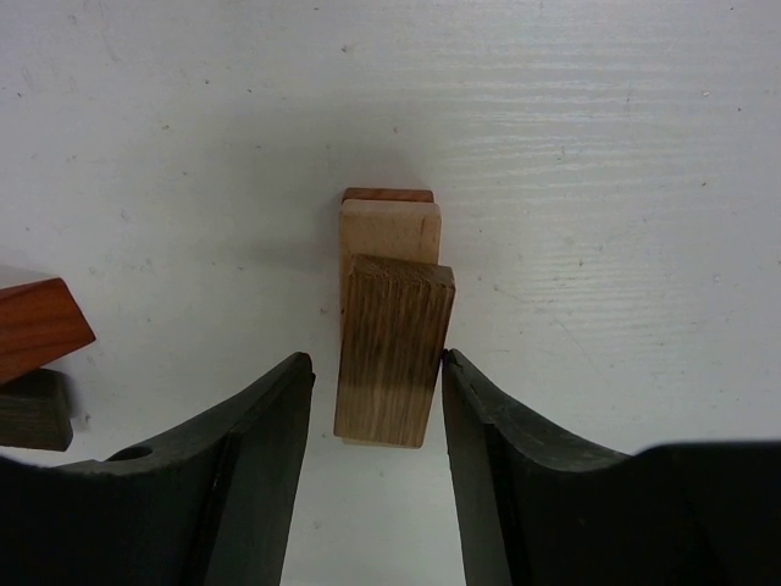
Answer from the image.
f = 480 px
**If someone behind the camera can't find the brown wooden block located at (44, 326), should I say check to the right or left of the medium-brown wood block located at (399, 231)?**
left

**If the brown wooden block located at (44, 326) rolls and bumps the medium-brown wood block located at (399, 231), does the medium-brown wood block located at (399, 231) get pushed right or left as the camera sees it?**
right

